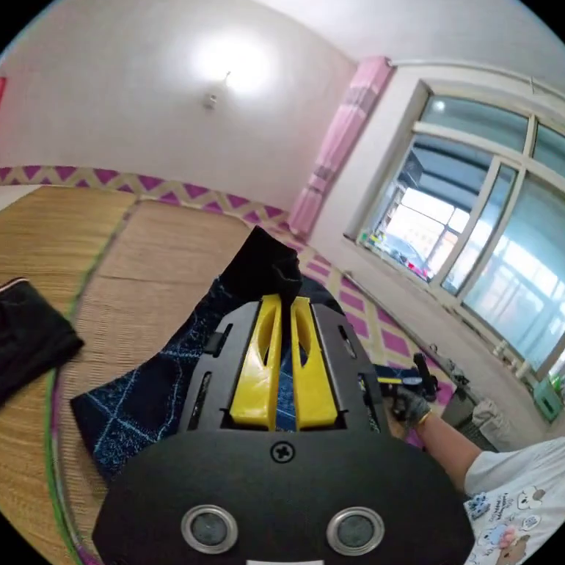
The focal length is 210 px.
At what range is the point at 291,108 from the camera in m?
1.565

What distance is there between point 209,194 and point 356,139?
1555mm

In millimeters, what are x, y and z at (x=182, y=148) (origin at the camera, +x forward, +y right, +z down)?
(1483, -877, -1174)

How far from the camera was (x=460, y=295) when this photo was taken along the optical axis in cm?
111.1

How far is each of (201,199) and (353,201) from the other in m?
1.433

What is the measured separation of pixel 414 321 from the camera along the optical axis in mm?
1226

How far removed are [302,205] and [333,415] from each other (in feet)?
7.110

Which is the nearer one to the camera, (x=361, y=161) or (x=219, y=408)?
(x=219, y=408)

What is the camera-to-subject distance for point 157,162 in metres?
1.456

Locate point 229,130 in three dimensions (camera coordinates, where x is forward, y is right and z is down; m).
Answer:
(1.542, -0.481, -1.352)

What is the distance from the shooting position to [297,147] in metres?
1.842

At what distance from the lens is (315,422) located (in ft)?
0.189

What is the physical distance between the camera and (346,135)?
1.679 metres

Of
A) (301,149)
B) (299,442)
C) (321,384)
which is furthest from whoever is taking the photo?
(301,149)

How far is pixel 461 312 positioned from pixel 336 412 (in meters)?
1.527

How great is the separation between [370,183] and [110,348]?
202.2 cm

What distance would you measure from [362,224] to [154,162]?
6.448 feet

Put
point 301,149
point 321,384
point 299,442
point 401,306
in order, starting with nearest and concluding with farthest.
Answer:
point 299,442
point 321,384
point 401,306
point 301,149

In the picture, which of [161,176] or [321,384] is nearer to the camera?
[321,384]

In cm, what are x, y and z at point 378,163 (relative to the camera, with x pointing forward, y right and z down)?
(156.2, 83.9, -106.8)

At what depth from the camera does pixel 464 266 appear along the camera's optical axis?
1126 millimetres

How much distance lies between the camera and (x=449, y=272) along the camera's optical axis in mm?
1213
